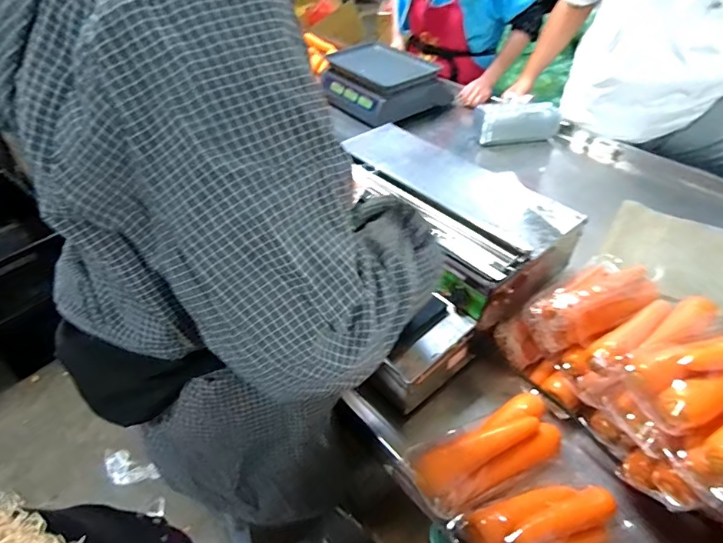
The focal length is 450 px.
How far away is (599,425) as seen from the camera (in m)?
0.627

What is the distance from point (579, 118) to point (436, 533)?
3.581 feet

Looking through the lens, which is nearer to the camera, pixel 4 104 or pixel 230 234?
pixel 230 234

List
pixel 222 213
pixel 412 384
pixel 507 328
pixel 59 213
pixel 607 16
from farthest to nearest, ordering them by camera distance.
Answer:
1. pixel 607 16
2. pixel 507 328
3. pixel 412 384
4. pixel 59 213
5. pixel 222 213

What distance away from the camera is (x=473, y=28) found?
139.9 cm

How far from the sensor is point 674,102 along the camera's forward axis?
1.090 meters

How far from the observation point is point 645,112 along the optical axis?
1134 millimetres

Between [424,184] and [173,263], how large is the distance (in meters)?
0.570

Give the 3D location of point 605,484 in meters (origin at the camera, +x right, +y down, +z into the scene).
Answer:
(0.328, 0.286, 0.608)

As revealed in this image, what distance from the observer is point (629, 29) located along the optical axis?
1072mm

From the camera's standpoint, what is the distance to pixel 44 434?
57.30 inches

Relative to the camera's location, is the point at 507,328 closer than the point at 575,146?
Yes

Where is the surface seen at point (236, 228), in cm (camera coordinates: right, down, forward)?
(-8.1, -2.8, 29.2)

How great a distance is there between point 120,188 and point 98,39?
0.094m

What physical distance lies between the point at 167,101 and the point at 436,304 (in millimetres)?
474

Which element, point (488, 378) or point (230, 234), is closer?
point (230, 234)

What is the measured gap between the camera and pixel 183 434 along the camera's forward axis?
51.9cm

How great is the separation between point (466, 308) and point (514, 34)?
1093mm

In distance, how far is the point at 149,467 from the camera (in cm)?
135.2

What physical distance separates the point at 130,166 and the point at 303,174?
0.115m

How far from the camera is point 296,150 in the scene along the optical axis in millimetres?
312

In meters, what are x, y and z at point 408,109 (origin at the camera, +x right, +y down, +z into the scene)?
(0.142, -0.489, 1.366)

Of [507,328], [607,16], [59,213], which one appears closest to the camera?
[59,213]
